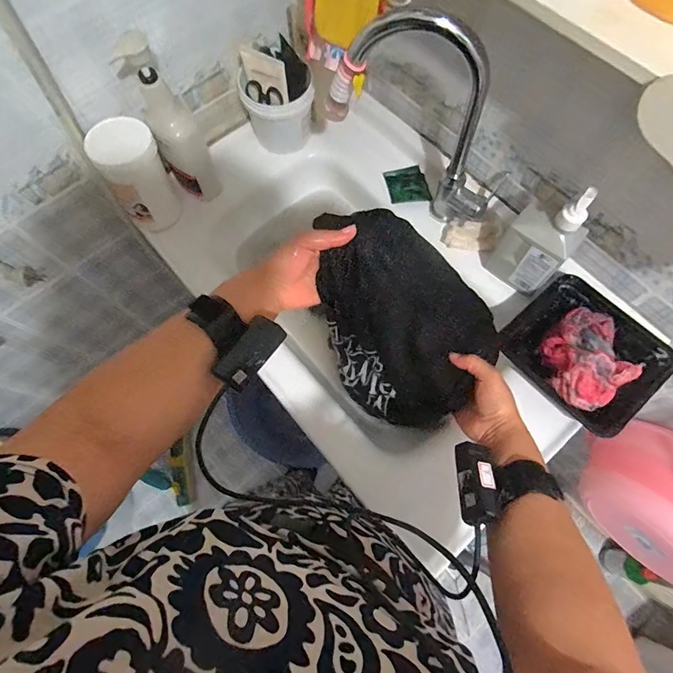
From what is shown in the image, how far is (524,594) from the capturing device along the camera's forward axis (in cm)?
30.5

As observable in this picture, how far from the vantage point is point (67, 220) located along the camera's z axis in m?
0.701

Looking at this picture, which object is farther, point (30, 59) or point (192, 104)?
point (192, 104)

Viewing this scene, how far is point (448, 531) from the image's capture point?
1.733 ft

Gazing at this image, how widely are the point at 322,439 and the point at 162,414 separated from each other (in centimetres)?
29.4

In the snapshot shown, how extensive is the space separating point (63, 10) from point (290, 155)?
1.228 feet

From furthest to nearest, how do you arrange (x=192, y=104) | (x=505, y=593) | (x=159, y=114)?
1. (x=192, y=104)
2. (x=159, y=114)
3. (x=505, y=593)

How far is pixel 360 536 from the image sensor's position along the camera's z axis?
0.382 m

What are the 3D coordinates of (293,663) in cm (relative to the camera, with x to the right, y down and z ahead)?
(-2.2, 16.9, 20.7)

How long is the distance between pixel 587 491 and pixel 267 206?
87.2 cm

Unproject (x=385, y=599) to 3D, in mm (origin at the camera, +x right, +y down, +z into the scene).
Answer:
(36, 189, 288)

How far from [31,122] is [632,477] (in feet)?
3.771

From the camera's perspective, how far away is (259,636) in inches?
8.48

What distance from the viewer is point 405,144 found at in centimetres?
79.1

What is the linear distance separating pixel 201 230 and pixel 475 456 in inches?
24.36

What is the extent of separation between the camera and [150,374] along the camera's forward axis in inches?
13.66

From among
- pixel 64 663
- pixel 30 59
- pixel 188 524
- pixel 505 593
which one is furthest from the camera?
pixel 30 59

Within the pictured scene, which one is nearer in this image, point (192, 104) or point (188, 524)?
point (188, 524)

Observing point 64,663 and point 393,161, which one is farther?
point 393,161

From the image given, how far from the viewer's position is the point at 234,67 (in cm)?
69.2

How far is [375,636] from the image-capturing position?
238mm

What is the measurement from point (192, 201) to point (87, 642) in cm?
67.7

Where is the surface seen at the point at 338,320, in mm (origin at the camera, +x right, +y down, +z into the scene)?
(3, -19, 479)
